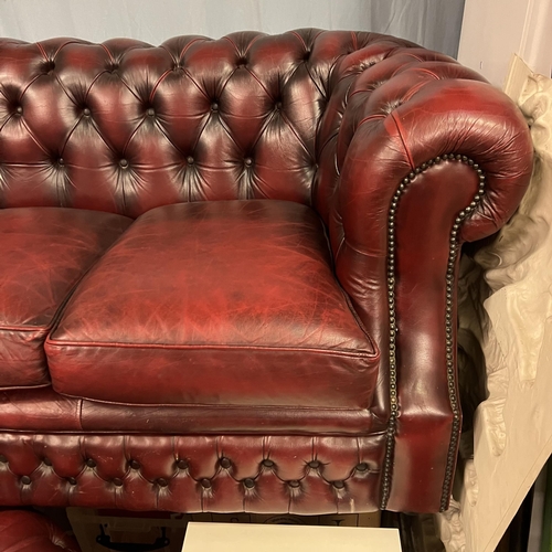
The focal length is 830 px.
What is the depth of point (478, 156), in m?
1.31
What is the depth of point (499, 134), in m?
1.29
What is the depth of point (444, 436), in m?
1.46
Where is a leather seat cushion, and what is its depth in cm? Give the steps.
Pixel: (215, 312)
Edge pixels: (60, 322), (351, 312)
Size in pixels = sqrt((351 - 60)^2 + (322 - 312)^2) = 291 px
Actual size: about 50.0 cm
Distance = focal length * actual size / size in pixels = 830 * 50.0 / 291 = 142.6 cm
